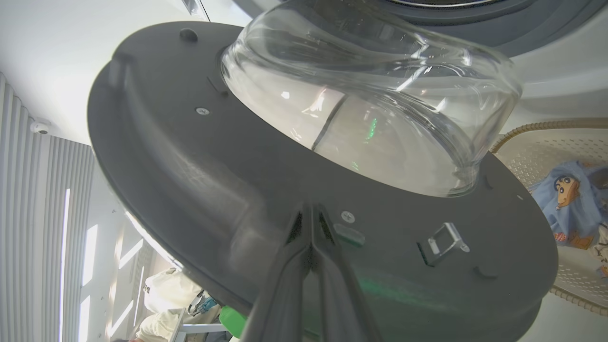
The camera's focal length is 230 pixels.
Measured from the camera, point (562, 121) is 330 millimetres away.
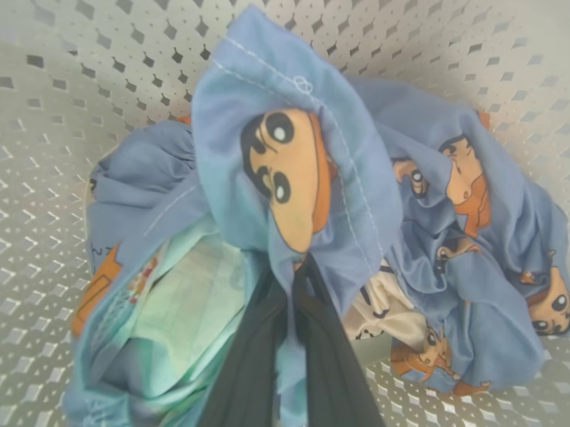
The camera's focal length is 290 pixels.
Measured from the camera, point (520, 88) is 128 millimetres away.
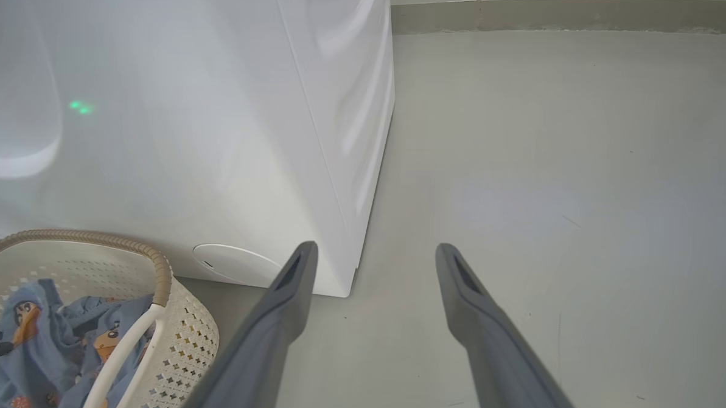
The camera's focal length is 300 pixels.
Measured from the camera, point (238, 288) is 394 millimetres away.
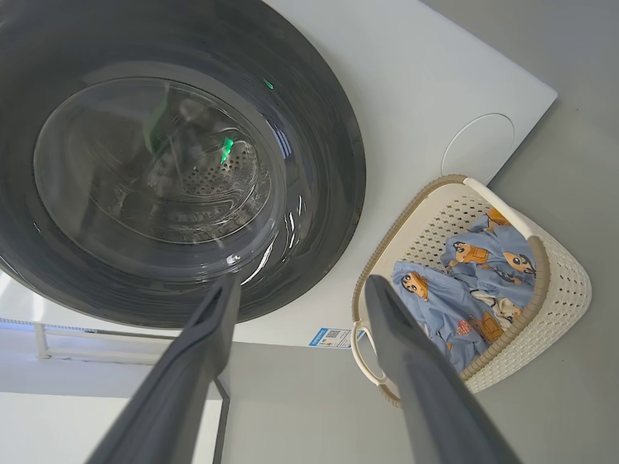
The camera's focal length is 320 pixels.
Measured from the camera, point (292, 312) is 571 millimetres away.
